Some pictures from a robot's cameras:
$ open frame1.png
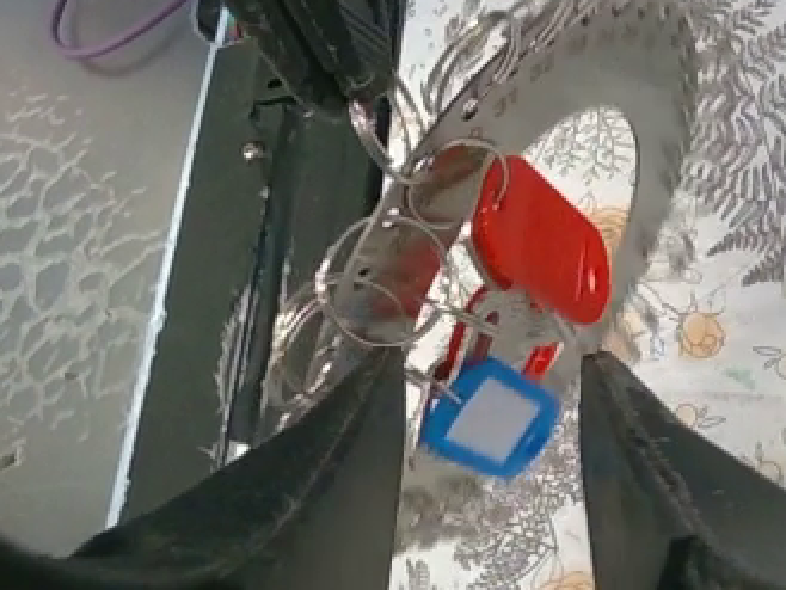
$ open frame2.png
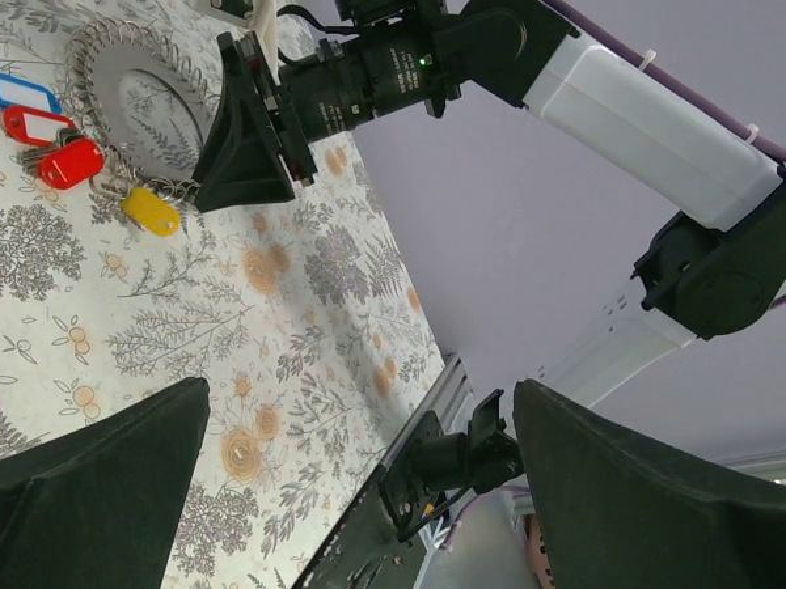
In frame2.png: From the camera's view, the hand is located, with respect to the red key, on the right.
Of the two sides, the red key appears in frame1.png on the right.
